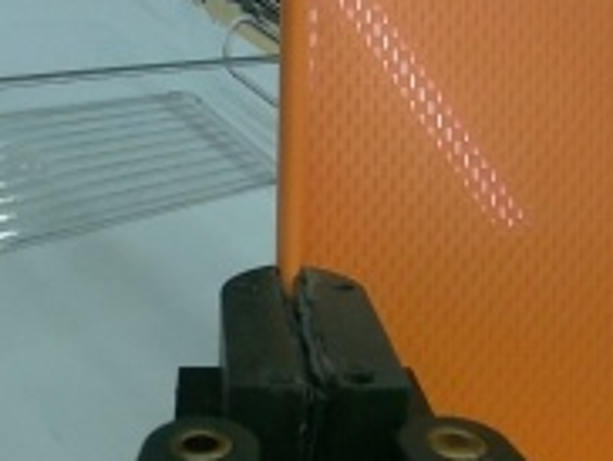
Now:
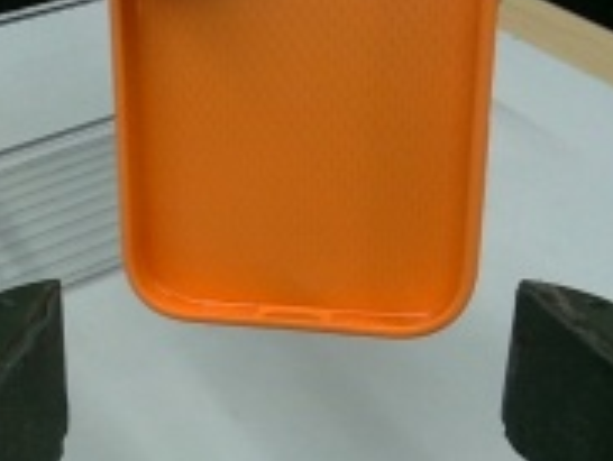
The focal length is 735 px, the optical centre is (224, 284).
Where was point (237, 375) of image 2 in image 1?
[60, 393]
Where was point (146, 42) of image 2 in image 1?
moved
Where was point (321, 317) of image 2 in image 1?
moved
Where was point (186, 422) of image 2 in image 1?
out of view
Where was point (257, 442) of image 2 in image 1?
out of view
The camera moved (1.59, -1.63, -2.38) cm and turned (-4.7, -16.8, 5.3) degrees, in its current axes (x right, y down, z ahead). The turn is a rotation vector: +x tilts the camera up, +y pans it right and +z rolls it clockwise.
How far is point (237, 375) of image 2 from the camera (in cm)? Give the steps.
Same point in image 1: (60, 393)
Lens distortion: small
Without the rotation = (60, 393) rotated by (4.7, 16.8, -5.3) degrees = (286, 334)
Disparity in x = 286 - 237 = 49 px
Pixels from centre = 286 - 224 = 62 px
Depth = (focal length * move right - pixels from centre * move ahead) / disparity = (735 * 1.59 - 62 * (-2.38)) / 49 = (1168.65 - (-147.56)) / 49 = 1316.21 / 49 = 26.9 cm
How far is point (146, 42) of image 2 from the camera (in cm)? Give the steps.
Same point in image 1: it moved, so can't triangulate
Estimated depth ≈ 15.2 cm
